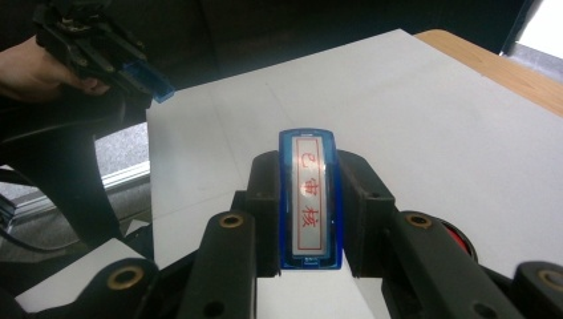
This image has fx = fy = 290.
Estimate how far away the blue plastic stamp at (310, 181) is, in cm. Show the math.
True size ≈ 4.7 cm
Endpoints: (310, 129), (311, 267)
Size in pixels = √((311 - 310)² + (267 - 129)²) = 138 px
Distance = focal length × true size / size in pixels = 290 × 4.7 / 138 = 9.9 cm
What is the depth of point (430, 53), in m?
0.48
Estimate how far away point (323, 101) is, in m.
0.43
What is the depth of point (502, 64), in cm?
47.2
